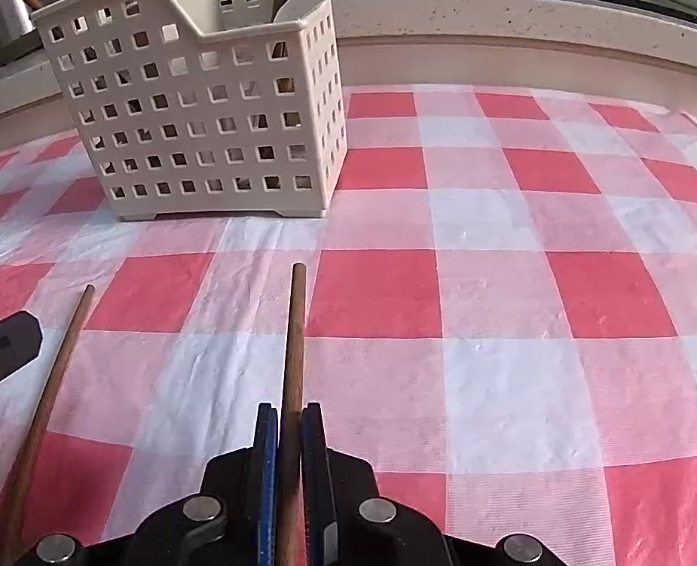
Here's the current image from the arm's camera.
closer to camera (the spot at pixel [29, 246] vs the spot at pixel [524, 549])	spot at pixel [524, 549]
distant one of the spot at pixel [364, 552], the spot at pixel [402, 370]	spot at pixel [402, 370]
the spot at pixel [142, 295] observed depth (centimetres)	21.6
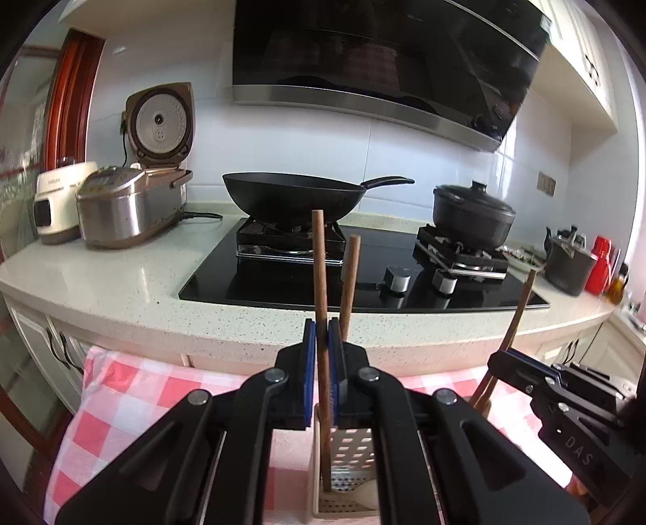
closer to camera (the spot at pixel [214, 414] vs the spot at pixel [342, 103])	spot at pixel [214, 414]
distant one of the spot at pixel [461, 127], the spot at pixel [137, 329]	spot at pixel [461, 127]
the spot at pixel [218, 130] observed depth (centimetres)	67.3
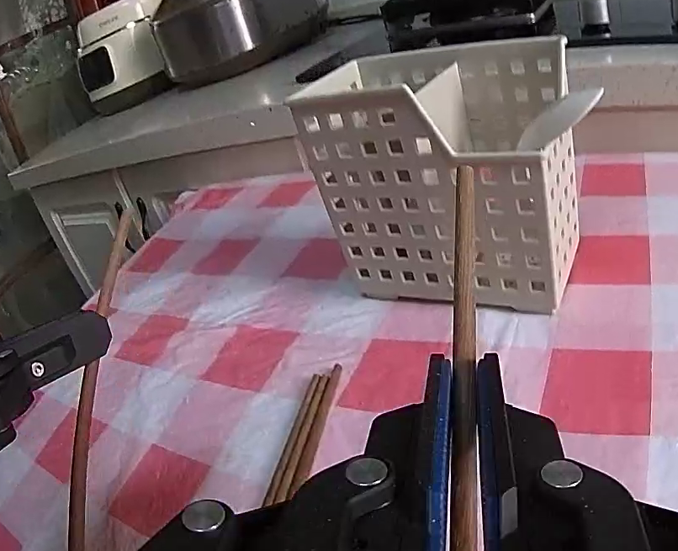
closer to camera (the spot at pixel [259, 85] vs the spot at pixel [585, 336])	spot at pixel [585, 336]
distant one of the spot at pixel [296, 460], the spot at pixel [236, 395]	spot at pixel [236, 395]
the spot at pixel [644, 95] observed depth (centimetres)	35.7
